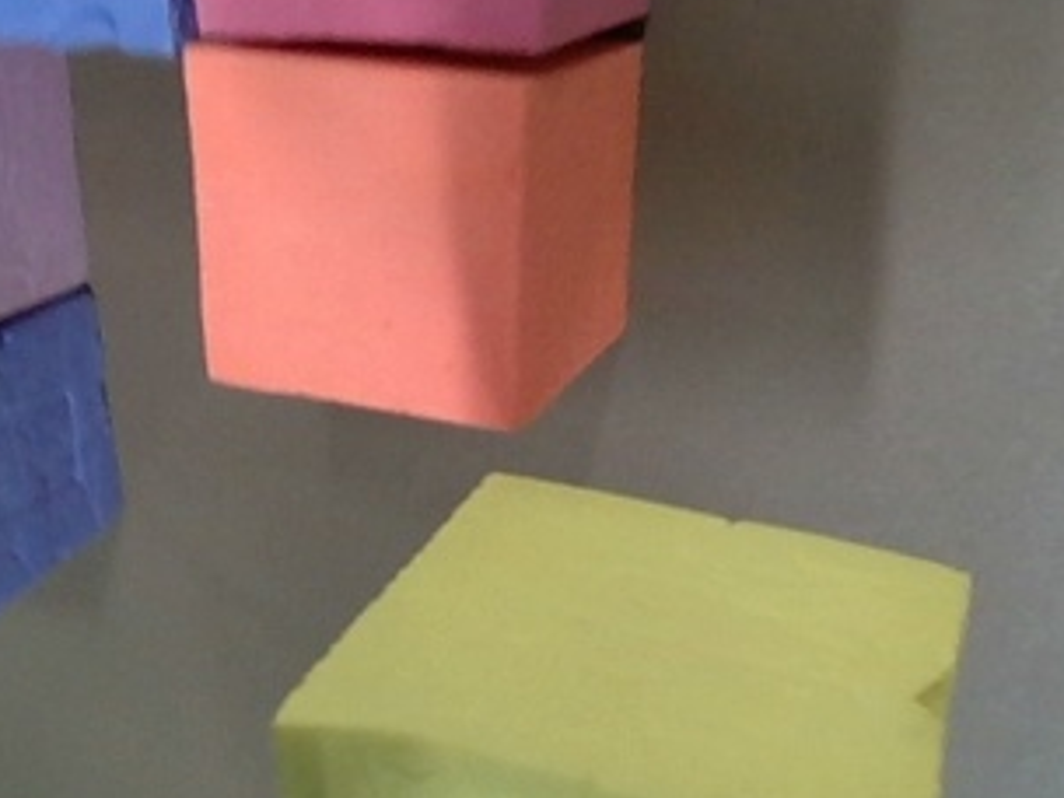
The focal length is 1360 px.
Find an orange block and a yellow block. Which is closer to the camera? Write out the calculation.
Orange block: at (411, 218), depth ~ 22.1 cm
Yellow block: at (614, 768), depth ~ 12.3 cm
Comparison: 12.3 < 22.1
Closer to the camera: yellow block
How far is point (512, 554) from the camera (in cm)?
15.7
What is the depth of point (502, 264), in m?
0.220
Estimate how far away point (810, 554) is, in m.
0.166
